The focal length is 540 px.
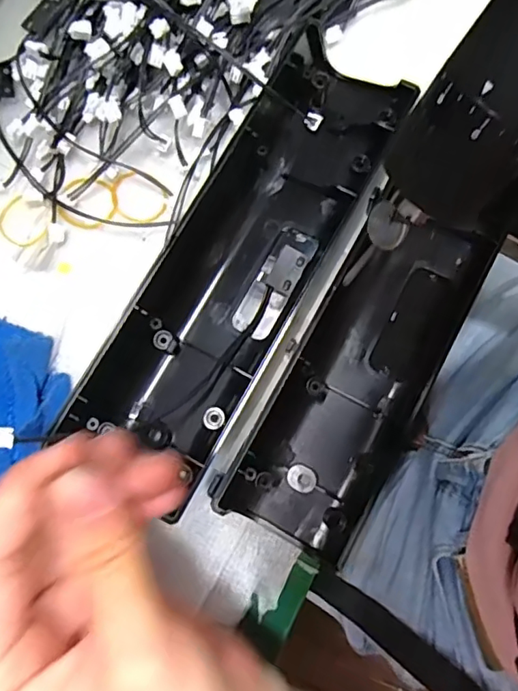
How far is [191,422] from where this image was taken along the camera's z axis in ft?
0.864

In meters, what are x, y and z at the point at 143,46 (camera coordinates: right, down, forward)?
(-0.058, -0.150, 0.267)

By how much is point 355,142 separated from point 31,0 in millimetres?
205

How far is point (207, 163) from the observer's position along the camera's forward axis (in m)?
0.291

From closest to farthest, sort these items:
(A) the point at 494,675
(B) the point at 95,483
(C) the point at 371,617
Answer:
(B) the point at 95,483 → (A) the point at 494,675 → (C) the point at 371,617

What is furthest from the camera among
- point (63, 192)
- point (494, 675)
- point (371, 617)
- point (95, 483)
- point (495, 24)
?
point (371, 617)

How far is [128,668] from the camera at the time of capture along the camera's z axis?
14.2 centimetres

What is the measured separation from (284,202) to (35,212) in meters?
0.134

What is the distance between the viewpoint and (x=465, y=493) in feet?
1.337

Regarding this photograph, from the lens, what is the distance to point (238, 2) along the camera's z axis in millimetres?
269

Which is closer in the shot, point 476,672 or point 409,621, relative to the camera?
point 476,672

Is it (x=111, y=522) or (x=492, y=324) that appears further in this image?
(x=492, y=324)

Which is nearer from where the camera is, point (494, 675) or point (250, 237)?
point (250, 237)

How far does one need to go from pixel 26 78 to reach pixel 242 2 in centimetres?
12.4

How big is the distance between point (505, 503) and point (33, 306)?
32.4cm

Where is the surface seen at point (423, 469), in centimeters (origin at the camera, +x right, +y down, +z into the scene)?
(14.2, 10.6, 46.3)

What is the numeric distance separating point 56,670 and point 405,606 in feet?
1.201

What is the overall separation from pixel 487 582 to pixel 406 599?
0.340ft

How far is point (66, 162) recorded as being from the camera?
0.961ft

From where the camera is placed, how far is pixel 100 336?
0.285m

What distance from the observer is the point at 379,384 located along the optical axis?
27.2cm

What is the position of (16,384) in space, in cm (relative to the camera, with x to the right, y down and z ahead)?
(-12.0, 1.9, 26.8)

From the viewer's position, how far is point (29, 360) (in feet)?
0.887
